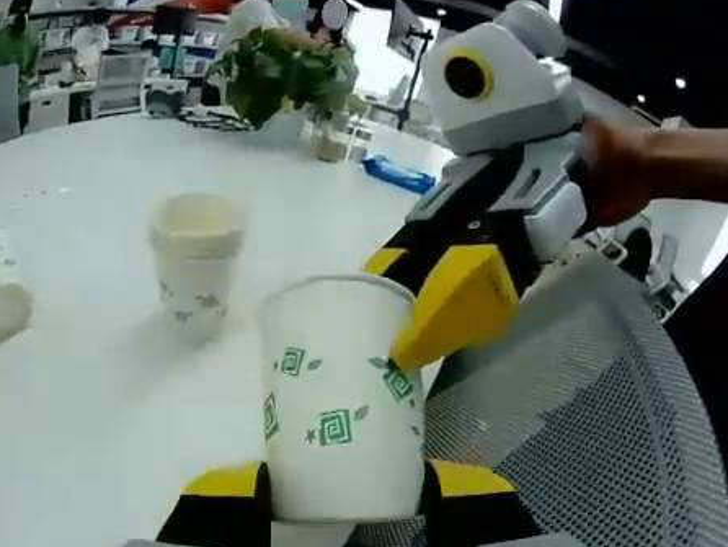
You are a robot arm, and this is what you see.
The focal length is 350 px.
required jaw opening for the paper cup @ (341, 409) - 54 millimeters
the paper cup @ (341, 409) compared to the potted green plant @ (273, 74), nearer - the paper cup
